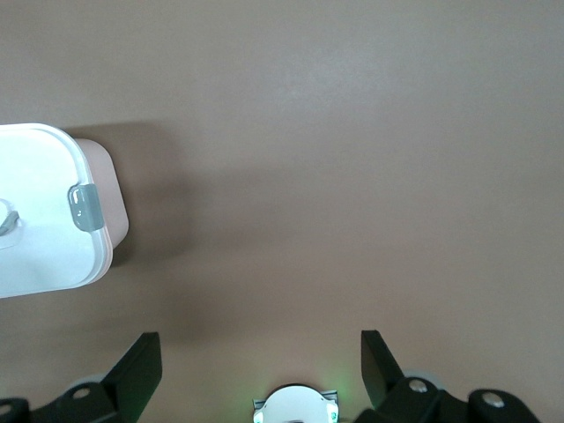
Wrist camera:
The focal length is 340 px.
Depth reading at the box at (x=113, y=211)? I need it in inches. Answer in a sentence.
From where the picture was taken, the box at (x=113, y=211) is about 21.7 in away.

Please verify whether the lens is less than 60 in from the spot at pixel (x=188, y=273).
yes

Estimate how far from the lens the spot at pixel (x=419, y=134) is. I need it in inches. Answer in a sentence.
The depth at the spot at pixel (x=419, y=134) is 23.6 in.

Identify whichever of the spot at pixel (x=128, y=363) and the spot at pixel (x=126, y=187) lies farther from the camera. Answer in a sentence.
Given the spot at pixel (x=128, y=363) and the spot at pixel (x=126, y=187), the farther one from the lens is the spot at pixel (x=126, y=187).

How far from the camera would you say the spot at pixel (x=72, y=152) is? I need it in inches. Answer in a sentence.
Seen from the camera, the spot at pixel (x=72, y=152) lies at a depth of 17.9 in.

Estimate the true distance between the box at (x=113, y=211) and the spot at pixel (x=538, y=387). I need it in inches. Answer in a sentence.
The vector from the box at (x=113, y=211) to the spot at pixel (x=538, y=387) has a length of 37.1 in.

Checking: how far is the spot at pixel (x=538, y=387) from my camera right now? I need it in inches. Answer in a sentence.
Along the camera's viewing axis, the spot at pixel (x=538, y=387) is 29.3 in out.

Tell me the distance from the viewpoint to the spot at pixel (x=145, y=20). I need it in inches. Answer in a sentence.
Judging by eye, the spot at pixel (x=145, y=20) is 21.4 in from the camera.

